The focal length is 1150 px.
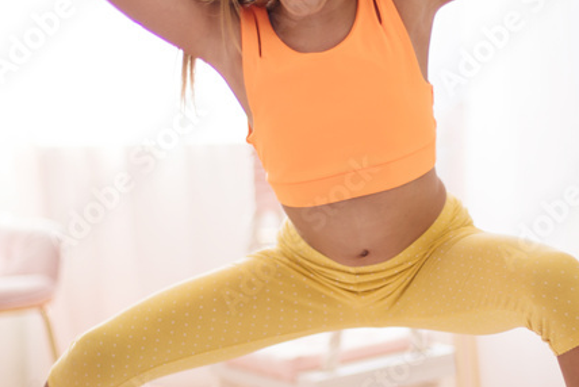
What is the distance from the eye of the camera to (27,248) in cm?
285

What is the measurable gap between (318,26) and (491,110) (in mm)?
1589

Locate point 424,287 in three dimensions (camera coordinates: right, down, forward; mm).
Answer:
(165, 116, 1407)

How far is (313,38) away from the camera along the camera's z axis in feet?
4.76

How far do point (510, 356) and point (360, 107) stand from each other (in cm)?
161

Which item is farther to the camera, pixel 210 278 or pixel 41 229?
pixel 41 229

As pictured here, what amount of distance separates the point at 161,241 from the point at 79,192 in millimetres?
251

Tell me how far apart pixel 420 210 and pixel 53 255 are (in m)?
1.55

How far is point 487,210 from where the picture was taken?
2951mm

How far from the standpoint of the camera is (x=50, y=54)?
3.18 m

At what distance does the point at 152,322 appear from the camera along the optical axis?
143 centimetres

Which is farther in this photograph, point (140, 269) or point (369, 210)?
point (140, 269)

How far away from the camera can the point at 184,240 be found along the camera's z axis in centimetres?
319

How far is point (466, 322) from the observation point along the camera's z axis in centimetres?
138

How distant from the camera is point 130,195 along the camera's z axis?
316 cm

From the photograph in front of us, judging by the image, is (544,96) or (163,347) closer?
(163,347)

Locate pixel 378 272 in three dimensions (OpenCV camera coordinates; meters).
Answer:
(0.11, 0.10, 1.43)

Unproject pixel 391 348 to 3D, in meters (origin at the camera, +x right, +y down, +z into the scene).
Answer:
(0.20, 0.31, 2.28)

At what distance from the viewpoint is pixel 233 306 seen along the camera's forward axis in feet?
4.74

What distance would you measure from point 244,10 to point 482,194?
161 centimetres

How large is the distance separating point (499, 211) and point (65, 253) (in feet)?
3.77
